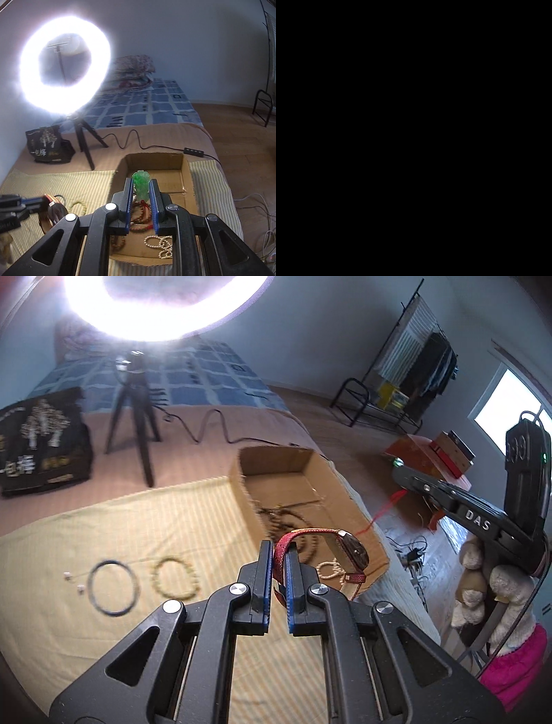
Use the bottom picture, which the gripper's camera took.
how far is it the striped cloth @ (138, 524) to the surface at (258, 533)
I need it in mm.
~165mm
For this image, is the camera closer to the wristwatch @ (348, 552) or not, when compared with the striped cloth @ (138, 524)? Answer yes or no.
yes
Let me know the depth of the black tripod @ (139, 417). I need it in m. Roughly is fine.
~0.24m
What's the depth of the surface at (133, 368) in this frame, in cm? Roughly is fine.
~19cm
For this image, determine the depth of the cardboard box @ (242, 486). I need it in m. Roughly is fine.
~0.28m
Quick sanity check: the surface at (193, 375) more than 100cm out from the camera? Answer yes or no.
no
